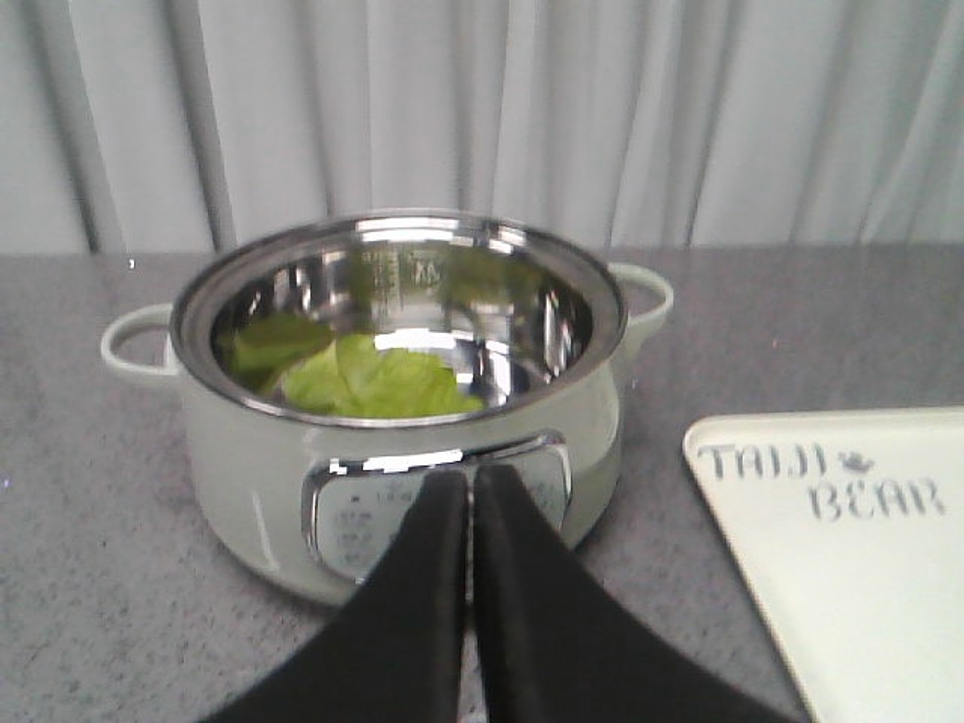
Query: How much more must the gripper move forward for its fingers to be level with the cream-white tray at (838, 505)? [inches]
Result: 10.7
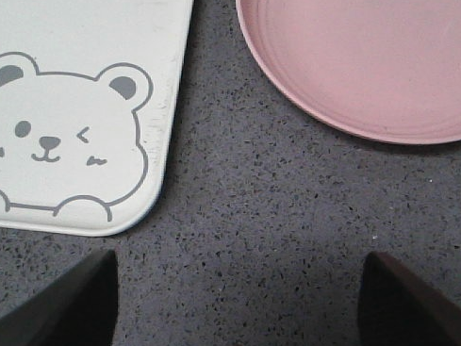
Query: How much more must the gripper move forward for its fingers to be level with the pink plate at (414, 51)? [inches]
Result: 8.2
